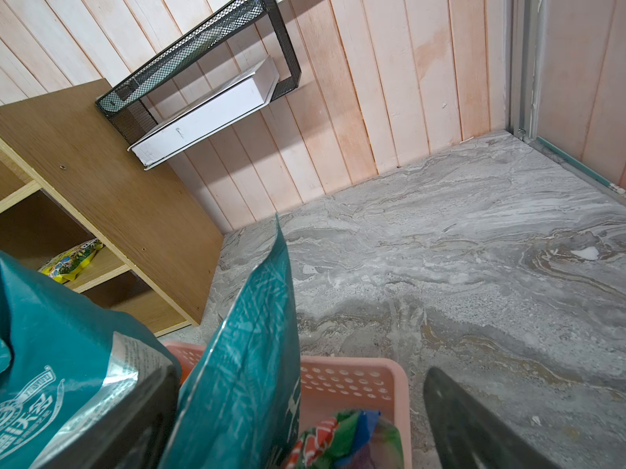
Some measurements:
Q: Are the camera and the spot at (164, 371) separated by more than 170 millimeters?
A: no
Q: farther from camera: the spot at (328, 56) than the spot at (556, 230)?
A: yes
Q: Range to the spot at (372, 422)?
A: 142 millimeters
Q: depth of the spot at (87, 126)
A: 391 millimeters
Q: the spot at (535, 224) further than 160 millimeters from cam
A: yes
